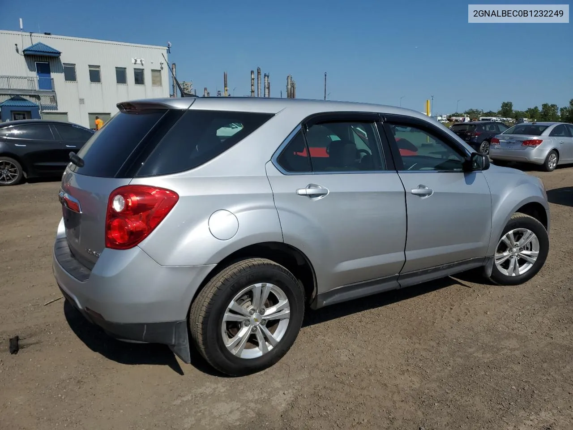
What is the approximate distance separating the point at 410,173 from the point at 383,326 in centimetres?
125

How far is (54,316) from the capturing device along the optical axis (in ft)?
12.4

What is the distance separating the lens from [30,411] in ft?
8.54

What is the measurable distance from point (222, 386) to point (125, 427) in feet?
2.03

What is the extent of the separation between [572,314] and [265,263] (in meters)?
2.83

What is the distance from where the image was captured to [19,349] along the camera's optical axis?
325 cm

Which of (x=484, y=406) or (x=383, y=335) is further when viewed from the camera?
(x=383, y=335)

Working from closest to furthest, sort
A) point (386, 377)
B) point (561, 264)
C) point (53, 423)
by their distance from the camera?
point (53, 423), point (386, 377), point (561, 264)

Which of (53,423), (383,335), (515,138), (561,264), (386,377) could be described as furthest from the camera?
(515,138)

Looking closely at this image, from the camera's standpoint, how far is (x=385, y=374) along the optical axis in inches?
120

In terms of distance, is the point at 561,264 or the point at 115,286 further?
the point at 561,264

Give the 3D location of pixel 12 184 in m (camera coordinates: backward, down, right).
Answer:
(-10.48, -0.70, -6.26)

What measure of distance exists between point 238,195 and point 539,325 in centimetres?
275

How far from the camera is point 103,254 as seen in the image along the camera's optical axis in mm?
2600

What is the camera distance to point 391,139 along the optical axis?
3635 mm

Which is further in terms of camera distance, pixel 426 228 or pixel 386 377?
pixel 426 228

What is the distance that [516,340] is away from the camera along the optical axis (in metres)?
3.51

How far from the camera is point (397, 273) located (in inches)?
143

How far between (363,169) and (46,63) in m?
41.4

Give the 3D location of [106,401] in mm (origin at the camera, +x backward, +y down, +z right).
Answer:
(-2711, 1100, -1063)

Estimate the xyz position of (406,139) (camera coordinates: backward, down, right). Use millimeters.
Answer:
(-3779, -617, 989)

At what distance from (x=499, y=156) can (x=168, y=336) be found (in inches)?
517

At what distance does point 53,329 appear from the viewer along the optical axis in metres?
3.55
